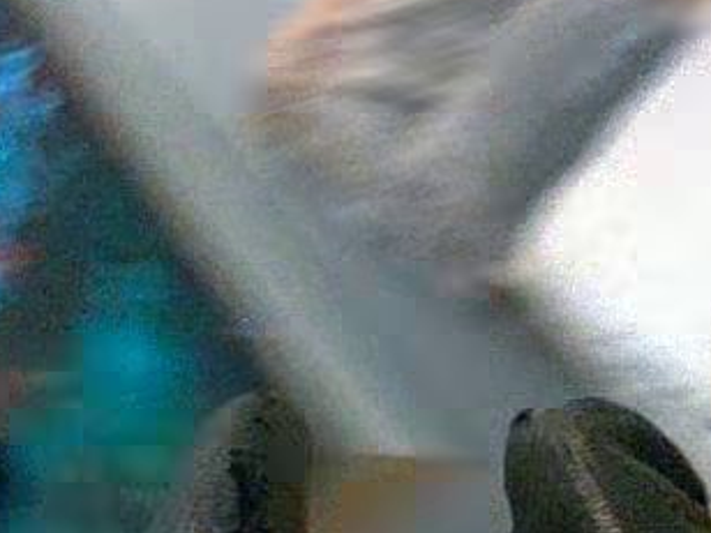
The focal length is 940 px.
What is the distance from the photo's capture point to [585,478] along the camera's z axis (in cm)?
7.9

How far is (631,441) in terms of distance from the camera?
8.6cm

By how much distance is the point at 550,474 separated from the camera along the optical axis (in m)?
0.082

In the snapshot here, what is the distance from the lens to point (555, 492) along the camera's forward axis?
8.0 cm
